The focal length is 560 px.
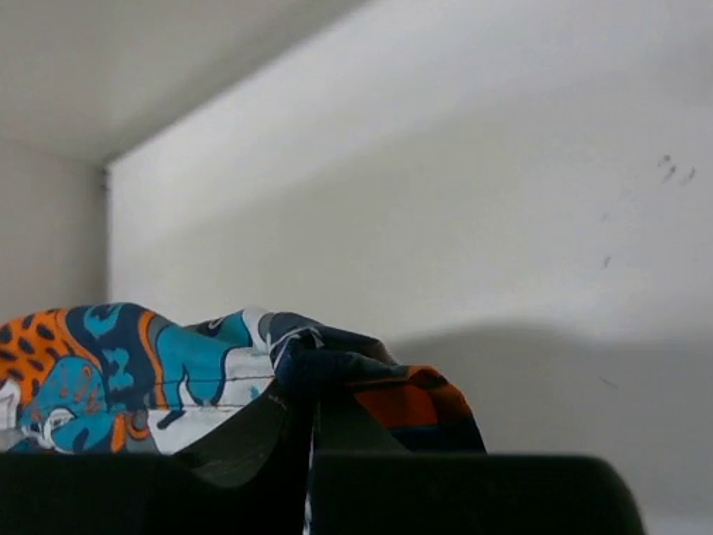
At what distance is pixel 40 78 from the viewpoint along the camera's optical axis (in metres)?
0.724

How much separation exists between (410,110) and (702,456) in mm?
400

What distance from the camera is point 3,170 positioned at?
86.5cm

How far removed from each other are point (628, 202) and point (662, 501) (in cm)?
22.6

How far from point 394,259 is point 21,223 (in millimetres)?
655

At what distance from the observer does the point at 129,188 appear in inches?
35.03

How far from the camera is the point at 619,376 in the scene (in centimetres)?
43.1

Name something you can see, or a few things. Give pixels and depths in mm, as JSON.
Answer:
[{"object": "shorts", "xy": [141, 367], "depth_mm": 208}]

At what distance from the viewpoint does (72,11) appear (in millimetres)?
617

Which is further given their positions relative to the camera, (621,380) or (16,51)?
(16,51)

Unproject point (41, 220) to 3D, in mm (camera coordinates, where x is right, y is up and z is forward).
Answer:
(-522, 77, 898)

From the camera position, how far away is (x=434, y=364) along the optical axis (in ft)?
1.722

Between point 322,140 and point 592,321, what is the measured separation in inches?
14.15

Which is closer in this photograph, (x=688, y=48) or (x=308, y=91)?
(x=688, y=48)

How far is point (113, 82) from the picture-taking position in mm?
755

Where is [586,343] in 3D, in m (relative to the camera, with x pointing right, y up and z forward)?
(0.185, -0.061, 0.448)

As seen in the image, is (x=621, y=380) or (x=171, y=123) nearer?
(x=621, y=380)

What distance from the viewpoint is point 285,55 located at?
70.7 cm
